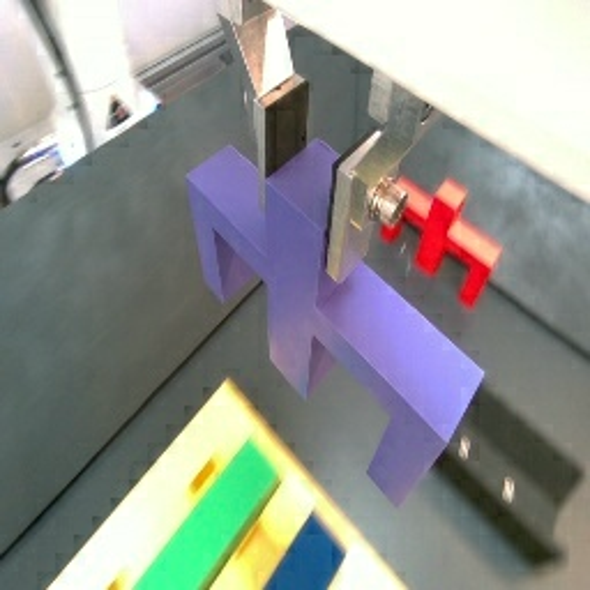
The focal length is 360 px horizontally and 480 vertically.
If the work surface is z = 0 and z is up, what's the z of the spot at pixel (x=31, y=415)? about 2.4 inches
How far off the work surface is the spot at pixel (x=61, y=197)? about 6.0 inches
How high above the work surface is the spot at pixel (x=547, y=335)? about 0.0 inches
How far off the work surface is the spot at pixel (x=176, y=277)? about 2.5 inches
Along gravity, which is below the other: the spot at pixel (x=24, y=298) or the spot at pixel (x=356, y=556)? the spot at pixel (x=356, y=556)
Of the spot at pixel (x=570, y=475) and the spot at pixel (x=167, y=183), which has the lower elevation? the spot at pixel (x=570, y=475)
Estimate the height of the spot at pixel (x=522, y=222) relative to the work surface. about 2.4 inches
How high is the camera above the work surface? about 15.5 inches
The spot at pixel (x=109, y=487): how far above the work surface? about 0.0 inches
